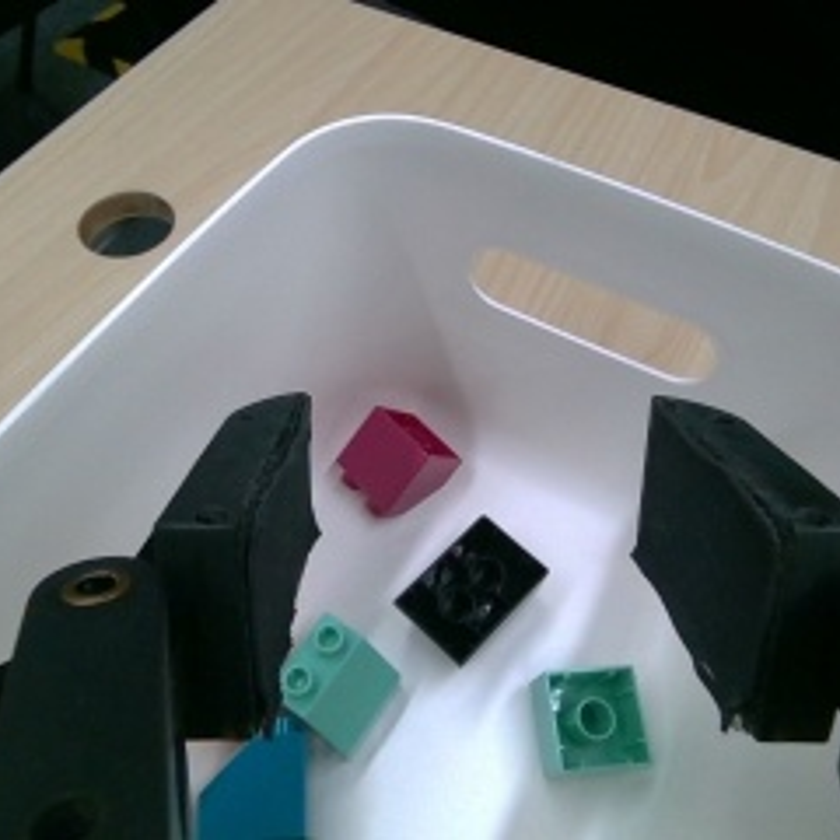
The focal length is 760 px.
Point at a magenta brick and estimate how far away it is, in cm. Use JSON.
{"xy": [400, 460], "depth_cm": 29.1}
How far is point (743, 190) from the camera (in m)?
0.431
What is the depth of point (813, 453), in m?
0.223
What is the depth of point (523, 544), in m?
0.302
